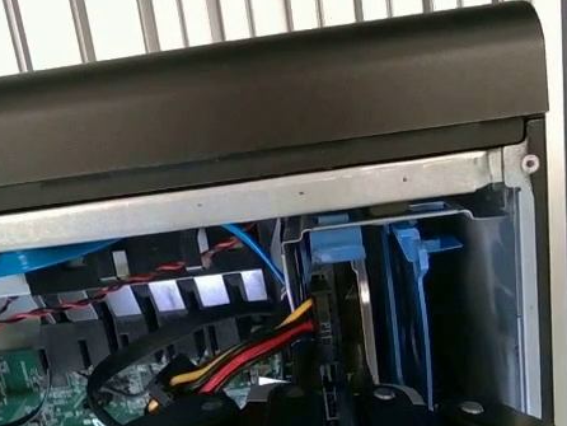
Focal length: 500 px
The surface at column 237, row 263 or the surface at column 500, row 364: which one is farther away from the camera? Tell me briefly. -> the surface at column 237, row 263
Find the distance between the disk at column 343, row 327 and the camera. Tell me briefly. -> It's 166 mm away.
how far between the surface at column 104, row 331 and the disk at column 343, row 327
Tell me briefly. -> They're about 123 mm apart.
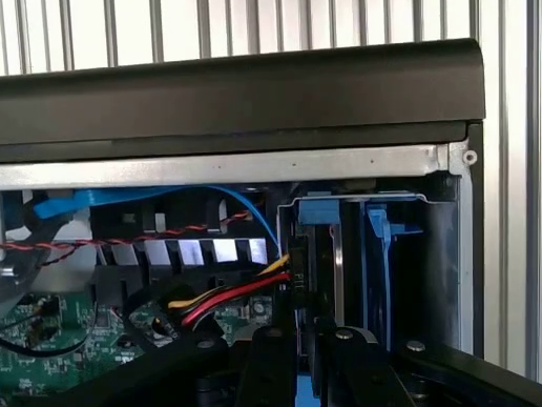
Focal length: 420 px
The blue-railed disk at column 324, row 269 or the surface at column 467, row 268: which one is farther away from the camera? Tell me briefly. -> the blue-railed disk at column 324, row 269
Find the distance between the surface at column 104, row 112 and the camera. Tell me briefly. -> It's 160 mm away.
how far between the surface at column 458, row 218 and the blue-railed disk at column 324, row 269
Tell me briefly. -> They're about 57 mm apart.
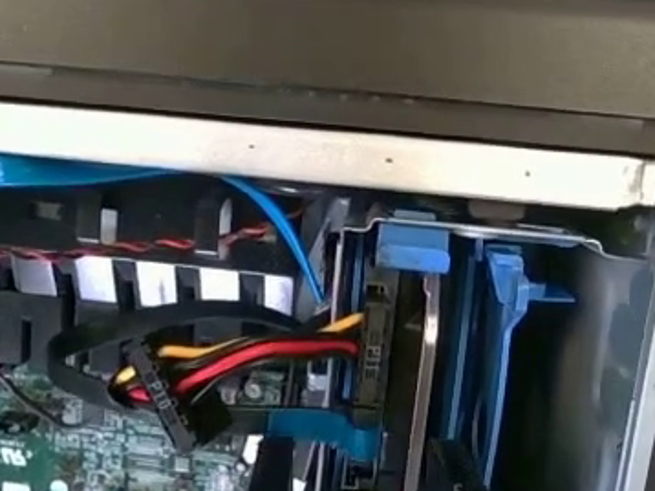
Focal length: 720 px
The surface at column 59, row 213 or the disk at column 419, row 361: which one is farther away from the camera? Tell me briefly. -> the surface at column 59, row 213
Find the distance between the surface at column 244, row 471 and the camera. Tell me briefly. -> It's 324 mm away.
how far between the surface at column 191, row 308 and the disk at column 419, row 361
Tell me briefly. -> They're about 81 mm apart.
